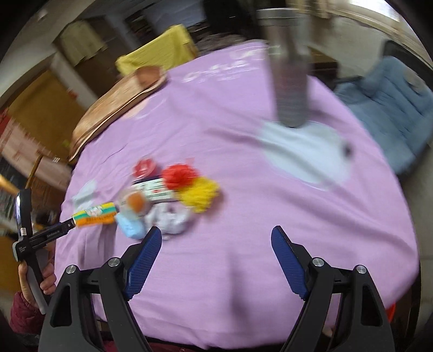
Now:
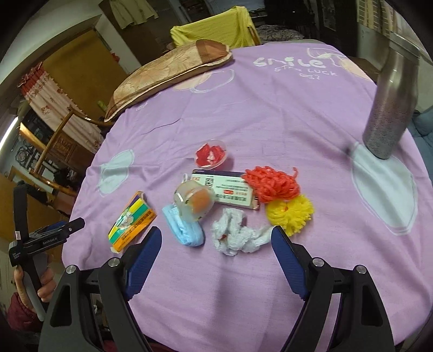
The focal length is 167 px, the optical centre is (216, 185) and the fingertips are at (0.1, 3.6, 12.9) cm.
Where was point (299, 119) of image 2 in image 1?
[211, 119]
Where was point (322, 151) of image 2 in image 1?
[231, 139]
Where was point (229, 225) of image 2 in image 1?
[157, 215]
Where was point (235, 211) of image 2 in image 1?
[162, 204]
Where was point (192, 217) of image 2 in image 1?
[135, 217]
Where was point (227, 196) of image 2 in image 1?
[156, 194]
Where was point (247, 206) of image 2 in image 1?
[171, 199]
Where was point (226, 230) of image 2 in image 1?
[155, 219]
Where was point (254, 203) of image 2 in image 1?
[176, 195]
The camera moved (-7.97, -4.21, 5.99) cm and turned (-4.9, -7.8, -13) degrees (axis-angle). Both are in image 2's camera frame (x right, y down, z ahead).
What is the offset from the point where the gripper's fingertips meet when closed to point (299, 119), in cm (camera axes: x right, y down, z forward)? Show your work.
Same point in image 1: (211, 119)
Lens distortion: too large to triangulate
Depth by eye ~ 26.2 cm
Right of the camera ~ 15.2 cm
Down from the camera ~ -12.2 cm
Offset = (right, down, depth) - fingertips = (15.2, -12.2, 26.2) - (0.1, 3.6, 12.9) = (15.1, -15.8, 13.3) cm
Between the fingers? no
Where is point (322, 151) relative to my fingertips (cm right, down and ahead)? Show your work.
Same point in image 1: (231, 139)
Lens distortion: too large to triangulate
Depth by eye ~ 22.1 cm
Right of the camera ~ 16.6 cm
Down from the camera ~ -5.3 cm
Offset = (right, down, depth) - fingertips = (16.6, -5.3, 22.1) - (0.1, 3.6, 12.9) = (16.5, -8.9, 9.2) cm
Between the fingers? no
